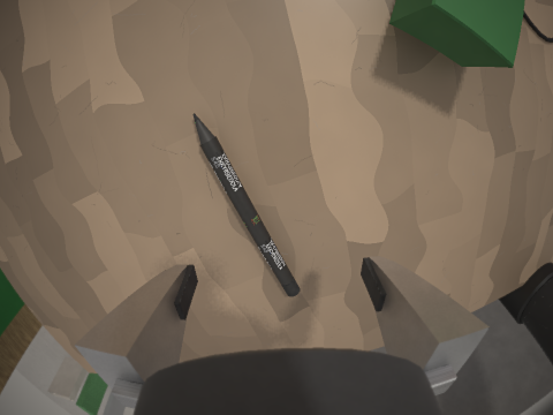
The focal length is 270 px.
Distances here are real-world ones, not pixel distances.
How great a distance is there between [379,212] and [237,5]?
150 mm

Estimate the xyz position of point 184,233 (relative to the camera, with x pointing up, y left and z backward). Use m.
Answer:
(-0.017, 0.060, -0.167)

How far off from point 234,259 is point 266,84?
0.113 metres

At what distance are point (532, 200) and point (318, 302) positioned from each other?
0.220 m

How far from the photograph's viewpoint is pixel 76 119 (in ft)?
0.430

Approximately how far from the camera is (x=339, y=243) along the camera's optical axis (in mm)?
173

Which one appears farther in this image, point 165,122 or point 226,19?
point 165,122

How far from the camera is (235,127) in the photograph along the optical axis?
0.140m

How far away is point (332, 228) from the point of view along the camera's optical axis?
0.168 m

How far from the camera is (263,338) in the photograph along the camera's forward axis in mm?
215

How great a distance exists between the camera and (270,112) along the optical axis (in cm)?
13.7

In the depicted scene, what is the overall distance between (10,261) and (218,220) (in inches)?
10.02

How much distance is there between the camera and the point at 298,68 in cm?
12.7

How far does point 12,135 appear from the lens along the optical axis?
0.129m

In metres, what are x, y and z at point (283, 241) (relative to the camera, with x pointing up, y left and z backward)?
(-0.022, -0.005, -0.171)

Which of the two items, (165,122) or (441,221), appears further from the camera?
(441,221)

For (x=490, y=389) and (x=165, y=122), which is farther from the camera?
(x=490, y=389)
